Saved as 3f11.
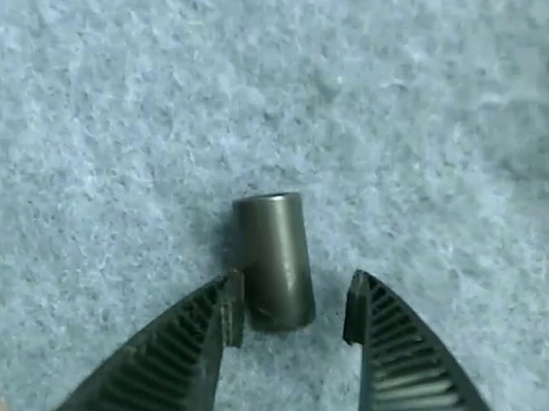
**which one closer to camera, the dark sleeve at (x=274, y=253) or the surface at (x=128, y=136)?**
The dark sleeve at (x=274, y=253) sits closer.

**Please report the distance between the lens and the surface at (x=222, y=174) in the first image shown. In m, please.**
0.131 m from the camera.

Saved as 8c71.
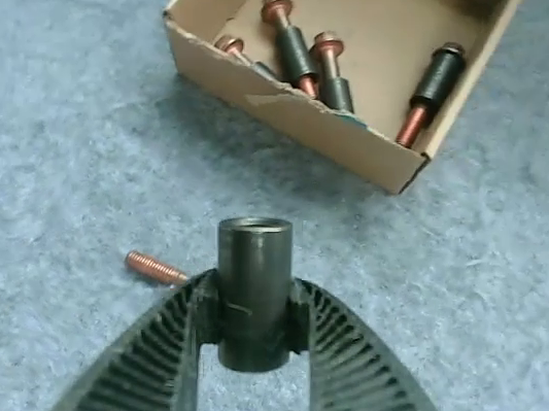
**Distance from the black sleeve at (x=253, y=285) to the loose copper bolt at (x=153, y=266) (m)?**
~0.140 m

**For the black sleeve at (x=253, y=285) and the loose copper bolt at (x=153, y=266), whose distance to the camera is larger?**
The loose copper bolt.

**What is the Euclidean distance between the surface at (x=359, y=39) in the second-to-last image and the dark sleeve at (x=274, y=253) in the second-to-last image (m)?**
Best guess: 0.063 m.

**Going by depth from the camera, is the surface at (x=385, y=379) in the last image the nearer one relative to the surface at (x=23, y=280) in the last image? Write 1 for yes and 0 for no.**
1

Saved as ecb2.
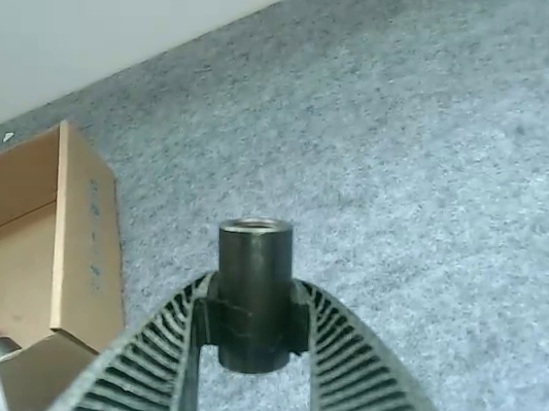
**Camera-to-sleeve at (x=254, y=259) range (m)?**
Its depth is about 0.109 m.

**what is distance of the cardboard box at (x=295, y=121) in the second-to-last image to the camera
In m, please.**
The camera is 0.250 m from the cardboard box at (x=295, y=121) in the second-to-last image.

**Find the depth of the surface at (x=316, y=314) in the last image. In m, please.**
0.109 m or so.

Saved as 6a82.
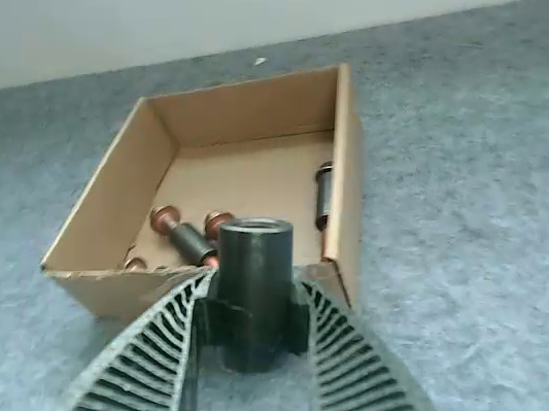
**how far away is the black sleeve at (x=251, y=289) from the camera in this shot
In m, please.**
The black sleeve at (x=251, y=289) sits about 0.110 m away.

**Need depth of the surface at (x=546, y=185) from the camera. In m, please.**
Maybe 0.248 m.

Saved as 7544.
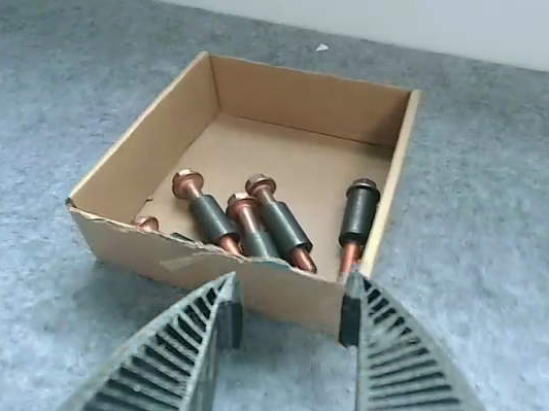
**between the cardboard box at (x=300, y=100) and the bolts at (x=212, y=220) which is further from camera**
The cardboard box is the more distant one.

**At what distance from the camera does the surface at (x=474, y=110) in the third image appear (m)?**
Somewhere near 0.259 m.

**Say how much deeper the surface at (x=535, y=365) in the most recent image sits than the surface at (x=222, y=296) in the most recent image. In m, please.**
0.105 m, approximately.

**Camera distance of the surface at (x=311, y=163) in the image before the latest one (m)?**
I'd estimate 0.313 m.

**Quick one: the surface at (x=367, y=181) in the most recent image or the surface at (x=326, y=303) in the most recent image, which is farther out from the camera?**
The surface at (x=367, y=181) in the most recent image lies farther out.

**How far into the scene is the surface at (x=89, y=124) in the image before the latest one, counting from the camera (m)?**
Roughly 0.455 m.

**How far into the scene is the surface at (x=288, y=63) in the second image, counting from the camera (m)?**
Its depth is about 0.272 m.

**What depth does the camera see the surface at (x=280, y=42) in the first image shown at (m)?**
Looks like 0.128 m.

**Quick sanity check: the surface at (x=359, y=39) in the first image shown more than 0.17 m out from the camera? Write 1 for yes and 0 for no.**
0

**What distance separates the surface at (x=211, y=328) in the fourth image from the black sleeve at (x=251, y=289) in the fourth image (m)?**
Roughly 0.015 m.

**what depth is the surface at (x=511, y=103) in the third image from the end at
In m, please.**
Estimated at 0.254 m.

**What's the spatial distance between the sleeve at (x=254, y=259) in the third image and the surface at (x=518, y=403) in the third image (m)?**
0.120 m

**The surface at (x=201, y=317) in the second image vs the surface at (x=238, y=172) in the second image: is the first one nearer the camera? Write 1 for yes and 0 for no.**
1

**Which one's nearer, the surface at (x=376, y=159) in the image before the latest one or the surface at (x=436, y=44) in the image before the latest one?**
The surface at (x=376, y=159) in the image before the latest one is nearer.

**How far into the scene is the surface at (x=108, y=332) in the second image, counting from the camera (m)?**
Roughly 0.232 m from the viewpoint.

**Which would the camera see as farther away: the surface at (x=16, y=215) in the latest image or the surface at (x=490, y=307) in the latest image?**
The more distant is the surface at (x=16, y=215) in the latest image.

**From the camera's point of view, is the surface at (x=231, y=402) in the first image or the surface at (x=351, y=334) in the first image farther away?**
The surface at (x=231, y=402) in the first image, I'd say.

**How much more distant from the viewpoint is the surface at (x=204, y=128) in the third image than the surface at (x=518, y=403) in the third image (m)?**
Looks like 0.166 m.

